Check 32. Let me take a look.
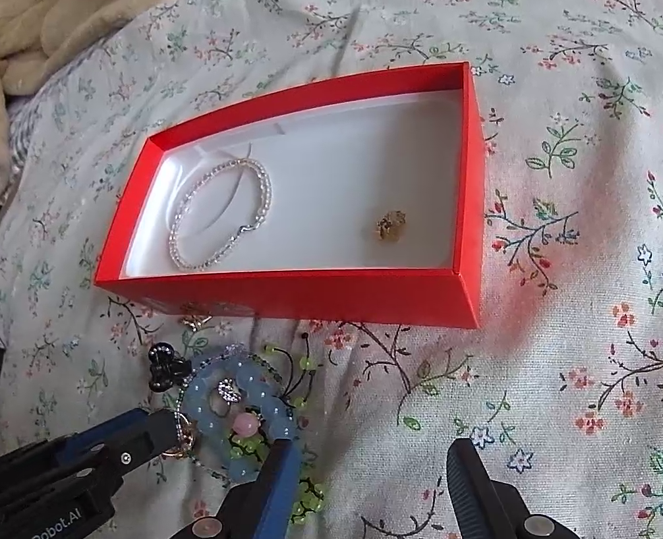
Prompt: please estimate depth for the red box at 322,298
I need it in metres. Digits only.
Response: 0.150

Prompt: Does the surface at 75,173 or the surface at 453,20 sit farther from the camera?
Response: surface at 75,173

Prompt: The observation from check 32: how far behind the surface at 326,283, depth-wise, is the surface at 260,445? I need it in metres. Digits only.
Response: 0.039

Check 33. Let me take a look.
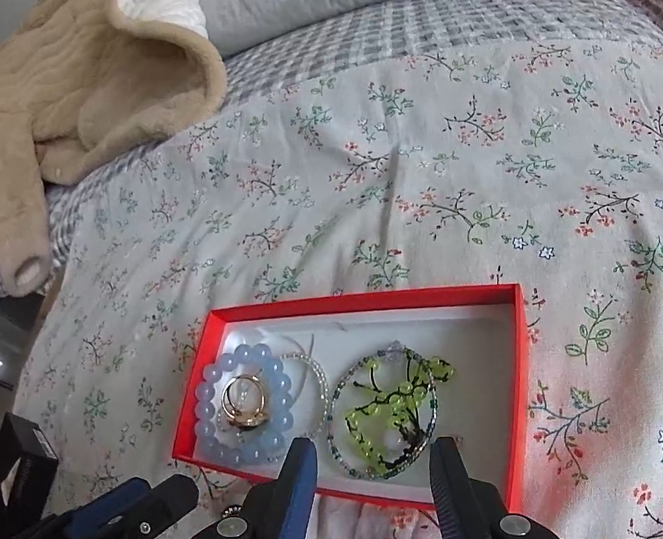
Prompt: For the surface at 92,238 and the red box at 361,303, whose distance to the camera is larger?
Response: surface at 92,238

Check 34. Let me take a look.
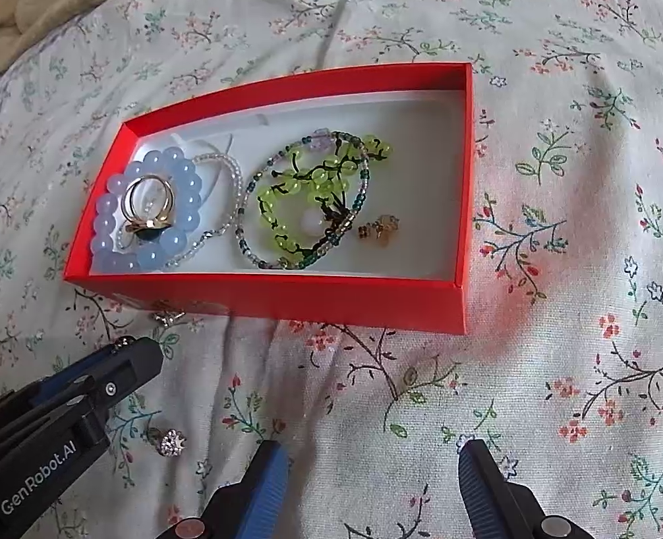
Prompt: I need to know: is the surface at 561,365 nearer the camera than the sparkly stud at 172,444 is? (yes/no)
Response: Yes

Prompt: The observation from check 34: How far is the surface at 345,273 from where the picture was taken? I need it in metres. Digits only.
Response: 0.134

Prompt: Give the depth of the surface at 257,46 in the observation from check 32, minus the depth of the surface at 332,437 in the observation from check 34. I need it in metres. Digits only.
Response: 0.202

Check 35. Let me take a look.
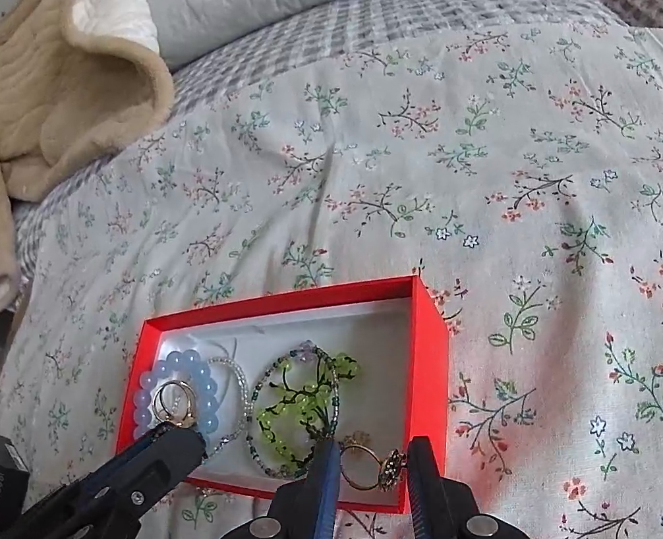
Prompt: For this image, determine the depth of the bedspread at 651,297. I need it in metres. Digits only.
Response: 0.165

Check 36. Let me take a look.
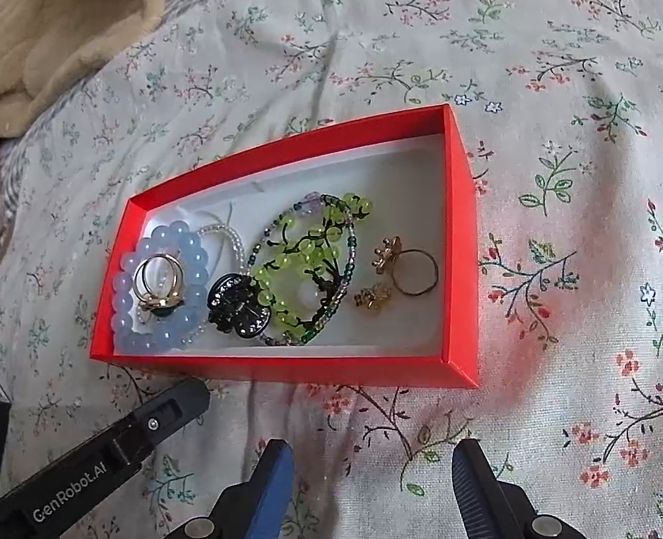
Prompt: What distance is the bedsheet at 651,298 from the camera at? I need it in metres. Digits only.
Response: 0.127

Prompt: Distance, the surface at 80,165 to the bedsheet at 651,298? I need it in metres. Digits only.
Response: 0.576

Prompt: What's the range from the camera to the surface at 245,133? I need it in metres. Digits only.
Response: 0.280

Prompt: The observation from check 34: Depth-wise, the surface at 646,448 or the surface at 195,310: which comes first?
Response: surface at 646,448

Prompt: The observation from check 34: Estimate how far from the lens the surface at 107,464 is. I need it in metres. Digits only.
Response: 0.177

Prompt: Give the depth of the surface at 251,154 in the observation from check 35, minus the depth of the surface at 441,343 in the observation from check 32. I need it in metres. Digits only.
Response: 0.244

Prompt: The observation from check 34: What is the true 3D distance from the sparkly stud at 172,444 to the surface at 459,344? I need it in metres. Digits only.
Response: 0.140

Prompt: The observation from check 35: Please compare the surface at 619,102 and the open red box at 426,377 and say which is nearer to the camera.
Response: open red box at 426,377

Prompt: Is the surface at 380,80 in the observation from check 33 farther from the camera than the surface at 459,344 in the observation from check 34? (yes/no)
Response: Yes

